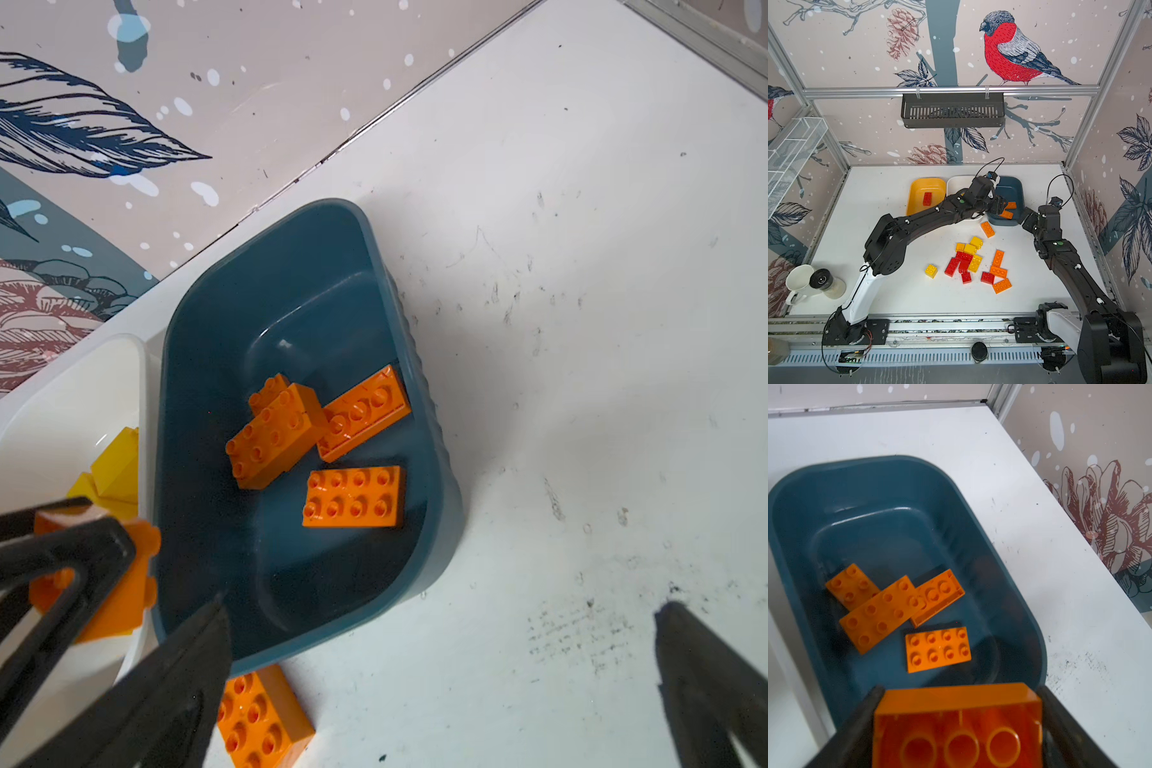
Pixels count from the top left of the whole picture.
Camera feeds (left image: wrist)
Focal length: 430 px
The teal container seen at (x=427, y=432) is how far from the spot at (x=641, y=424) (inches)?

4.5

The spot at (x=108, y=56) is how far from the spot at (x=308, y=318) (inches)?

10.4

The spot at (x=584, y=386) is how far from the spot at (x=688, y=313) (inches)?

2.6

The spot at (x=344, y=646) is how far from the spot at (x=766, y=351) (inches)?

10.3

Please determine whether the spot at (x=641, y=424) is closer to the camera than the spot at (x=308, y=318). Reply YES or NO.

YES

